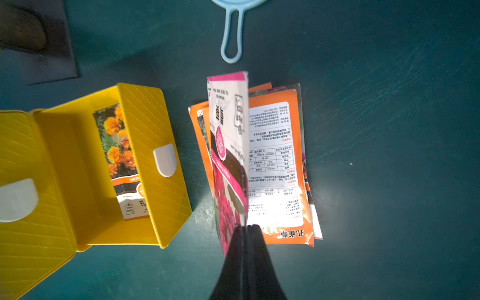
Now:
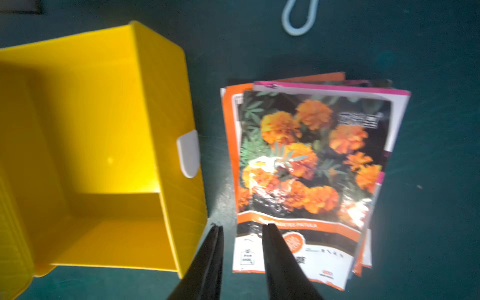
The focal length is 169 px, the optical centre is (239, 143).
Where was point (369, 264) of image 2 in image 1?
[320, 236]
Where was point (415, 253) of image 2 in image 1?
[364, 224]
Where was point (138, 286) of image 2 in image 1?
[153, 269]
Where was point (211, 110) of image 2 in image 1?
[185, 124]
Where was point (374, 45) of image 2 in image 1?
[288, 60]
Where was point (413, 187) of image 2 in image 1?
[346, 165]
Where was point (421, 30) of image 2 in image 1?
[319, 43]
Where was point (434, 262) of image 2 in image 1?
[382, 231]
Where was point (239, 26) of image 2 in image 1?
[195, 63]
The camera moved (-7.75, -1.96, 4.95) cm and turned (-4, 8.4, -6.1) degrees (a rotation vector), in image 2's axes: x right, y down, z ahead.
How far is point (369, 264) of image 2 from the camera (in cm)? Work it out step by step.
Match in image 1: (320, 236)
Lens distortion: small, but non-square pixels can throw off triangulation
Depth by eye ≈ 18.1 cm
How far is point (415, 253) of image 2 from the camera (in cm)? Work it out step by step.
Match in image 1: (364, 224)
Lens distortion: small, but non-square pixels can throw off triangulation
Depth by eye ≈ 17.7 cm
